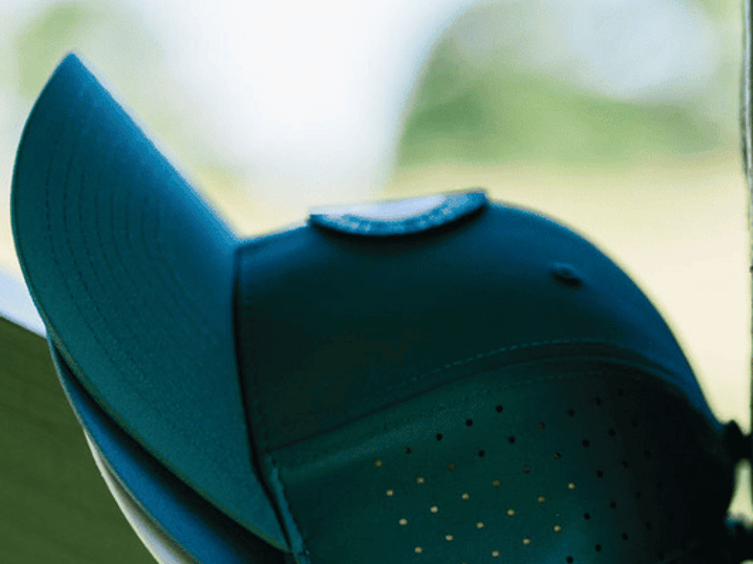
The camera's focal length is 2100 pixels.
A ruler laid along the cap brim seen at <137, 290> would read about 177 millimeters.
